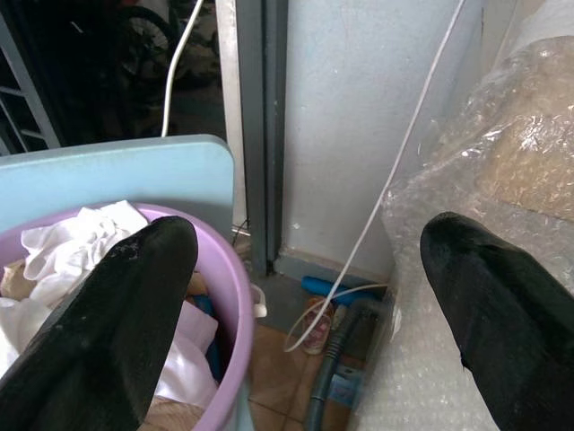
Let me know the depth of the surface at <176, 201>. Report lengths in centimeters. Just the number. 47.7
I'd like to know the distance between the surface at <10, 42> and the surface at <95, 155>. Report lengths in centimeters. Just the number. 75.4
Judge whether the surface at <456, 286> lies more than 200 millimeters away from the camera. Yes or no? No.
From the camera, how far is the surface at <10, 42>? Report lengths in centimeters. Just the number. 89.3
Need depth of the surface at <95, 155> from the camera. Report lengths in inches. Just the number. 16.6
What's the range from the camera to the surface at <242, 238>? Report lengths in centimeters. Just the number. 107.1
